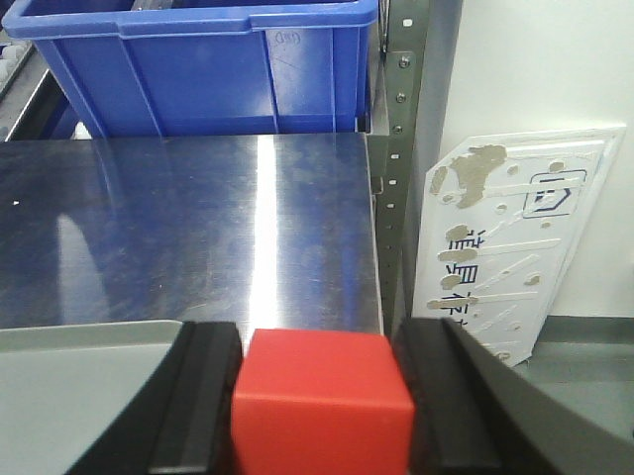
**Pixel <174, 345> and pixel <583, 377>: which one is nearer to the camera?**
pixel <174, 345>

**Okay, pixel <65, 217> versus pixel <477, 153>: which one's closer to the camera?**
pixel <65, 217>

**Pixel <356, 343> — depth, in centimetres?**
10.6

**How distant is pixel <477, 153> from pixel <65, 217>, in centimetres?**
62.0

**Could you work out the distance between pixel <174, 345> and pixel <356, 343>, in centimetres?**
3.8

